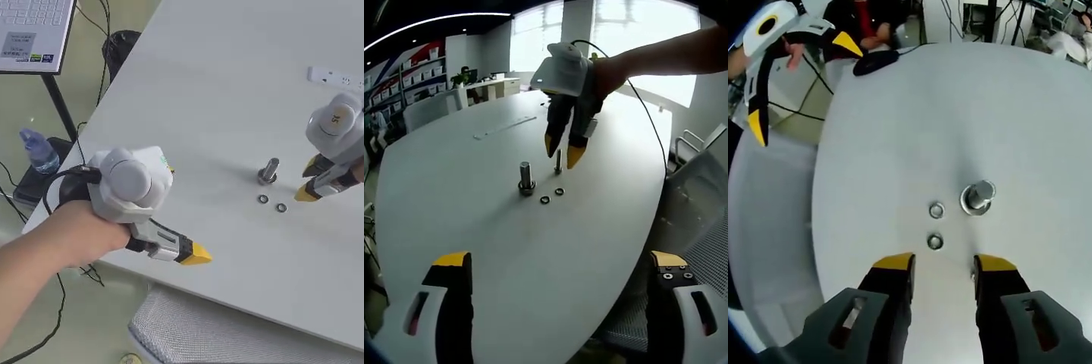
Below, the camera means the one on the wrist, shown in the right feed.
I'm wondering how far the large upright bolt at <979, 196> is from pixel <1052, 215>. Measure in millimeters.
approx. 138 millimeters
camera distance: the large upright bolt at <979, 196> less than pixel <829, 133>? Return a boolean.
true
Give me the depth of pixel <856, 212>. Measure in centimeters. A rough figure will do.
approx. 21 centimeters
